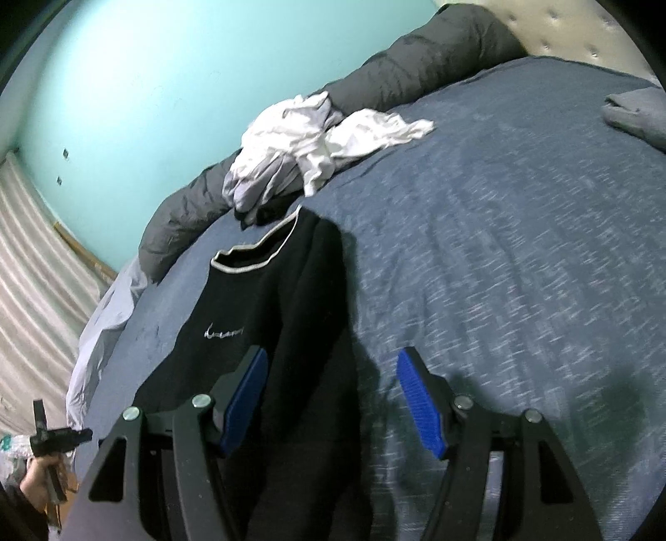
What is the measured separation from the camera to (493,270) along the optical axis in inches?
6.64

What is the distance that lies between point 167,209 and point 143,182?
50.4 centimetres

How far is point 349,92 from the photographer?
2.014 ft

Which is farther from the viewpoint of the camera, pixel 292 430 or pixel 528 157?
pixel 528 157

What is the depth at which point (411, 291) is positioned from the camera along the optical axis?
20.9 centimetres

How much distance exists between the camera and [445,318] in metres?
0.174

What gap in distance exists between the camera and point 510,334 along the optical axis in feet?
0.437

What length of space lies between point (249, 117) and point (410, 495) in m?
1.268

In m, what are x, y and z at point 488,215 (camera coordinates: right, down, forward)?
(0.145, -0.064, 0.202)

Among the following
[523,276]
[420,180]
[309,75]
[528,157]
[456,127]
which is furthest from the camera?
[309,75]

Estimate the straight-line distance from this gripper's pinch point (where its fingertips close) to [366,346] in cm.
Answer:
7.9

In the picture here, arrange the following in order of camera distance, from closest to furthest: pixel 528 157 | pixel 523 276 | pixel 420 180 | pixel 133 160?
pixel 523 276 → pixel 528 157 → pixel 420 180 → pixel 133 160

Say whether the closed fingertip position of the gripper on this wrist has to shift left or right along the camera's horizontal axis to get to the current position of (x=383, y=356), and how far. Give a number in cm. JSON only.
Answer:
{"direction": "right", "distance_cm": 3.7}

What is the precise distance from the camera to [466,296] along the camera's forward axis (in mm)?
172

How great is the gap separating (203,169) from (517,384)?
1388mm

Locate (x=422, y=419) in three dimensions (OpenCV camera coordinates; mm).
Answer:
(32, 48, 78)

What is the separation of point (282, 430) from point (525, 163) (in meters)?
0.350

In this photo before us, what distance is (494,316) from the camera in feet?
0.486

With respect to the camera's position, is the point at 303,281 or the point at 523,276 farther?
the point at 303,281

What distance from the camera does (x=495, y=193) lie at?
211mm

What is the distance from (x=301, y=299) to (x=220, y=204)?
0.788 meters

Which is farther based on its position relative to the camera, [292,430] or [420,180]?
[420,180]

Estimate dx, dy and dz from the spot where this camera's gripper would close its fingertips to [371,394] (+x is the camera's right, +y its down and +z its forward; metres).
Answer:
(0.027, 0.044, 0.043)

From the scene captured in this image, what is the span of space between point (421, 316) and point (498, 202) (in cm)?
14.1

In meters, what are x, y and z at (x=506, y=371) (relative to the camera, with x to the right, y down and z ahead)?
(0.103, 0.052, 0.121)

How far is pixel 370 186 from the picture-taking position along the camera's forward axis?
1.225 ft

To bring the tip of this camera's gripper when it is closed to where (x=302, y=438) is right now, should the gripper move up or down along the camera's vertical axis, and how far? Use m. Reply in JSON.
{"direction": "down", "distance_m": 0.070}
